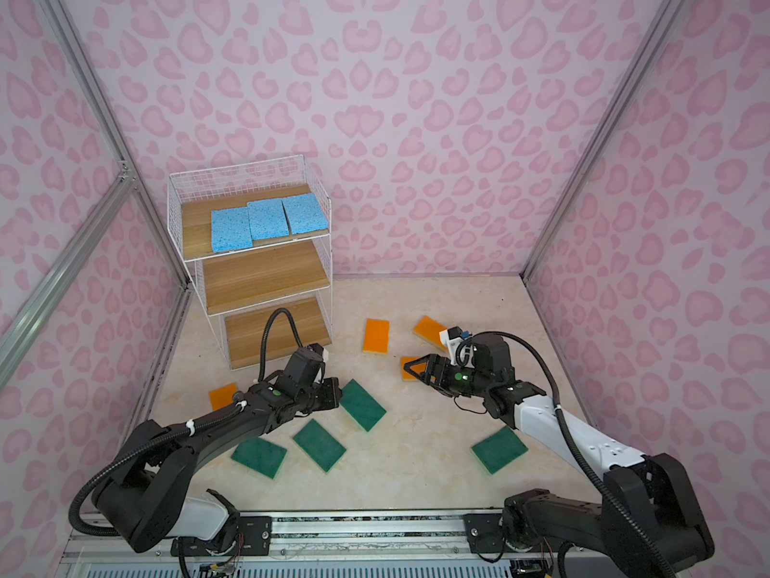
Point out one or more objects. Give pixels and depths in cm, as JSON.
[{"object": "orange sponge near shelf", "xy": [376, 333], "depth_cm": 107.3}]
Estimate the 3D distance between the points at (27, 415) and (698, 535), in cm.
101.7
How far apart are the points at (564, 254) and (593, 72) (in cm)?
46.7
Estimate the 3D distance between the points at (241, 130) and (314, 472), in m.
0.85
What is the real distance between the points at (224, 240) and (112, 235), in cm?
40.8
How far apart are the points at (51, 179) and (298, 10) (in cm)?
59.8
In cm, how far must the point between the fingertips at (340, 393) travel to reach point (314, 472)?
18.8
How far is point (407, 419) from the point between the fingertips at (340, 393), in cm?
19.0
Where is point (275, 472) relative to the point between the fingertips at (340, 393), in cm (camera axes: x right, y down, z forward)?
-15.0, 16.8, -5.0
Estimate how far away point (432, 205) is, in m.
1.06
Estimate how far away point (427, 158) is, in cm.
96.0
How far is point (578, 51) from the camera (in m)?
0.78
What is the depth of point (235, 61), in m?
0.79
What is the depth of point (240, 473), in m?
0.83
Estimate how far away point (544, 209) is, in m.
1.07
